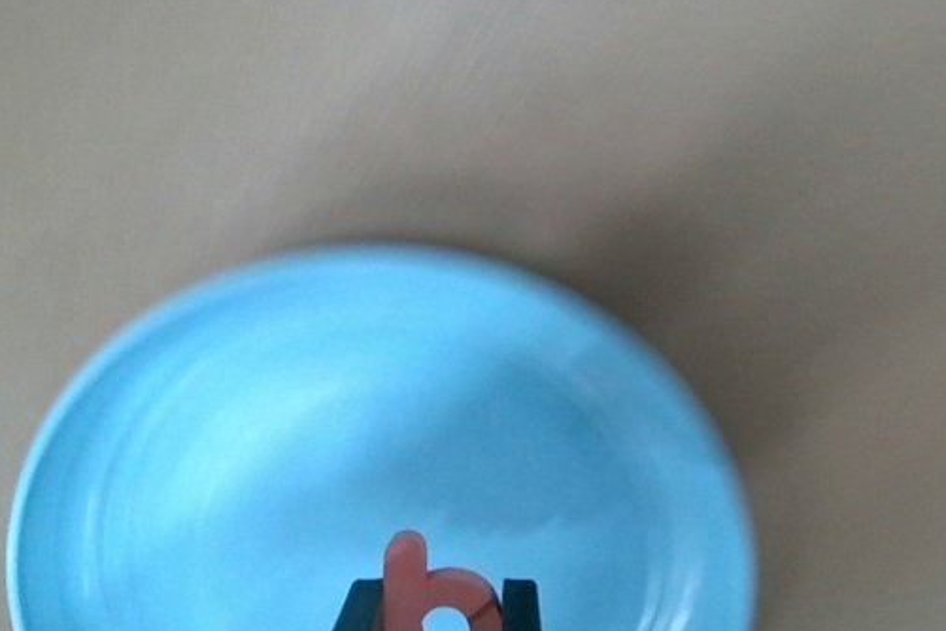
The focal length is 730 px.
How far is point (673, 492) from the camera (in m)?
0.197
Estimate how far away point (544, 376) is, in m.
0.191
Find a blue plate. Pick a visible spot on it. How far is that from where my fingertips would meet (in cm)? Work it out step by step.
Where the fingertips would meet: pixel (441, 621), depth ≈ 16.4 cm
Blue plate: pixel (327, 401), depth ≈ 19.7 cm
Ahead = object depth − fingertip depth = 19.7 − 16.4 = 3.3 cm
Right of the fingertips ≈ -3.3 cm
Down from the fingertips ≈ -4.7 cm
Straight-line distance = √(ahead² + right² + down²) = √(3.3² + (-3.3)² + (-4.7)²) = 6.6 cm
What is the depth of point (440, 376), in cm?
19.5
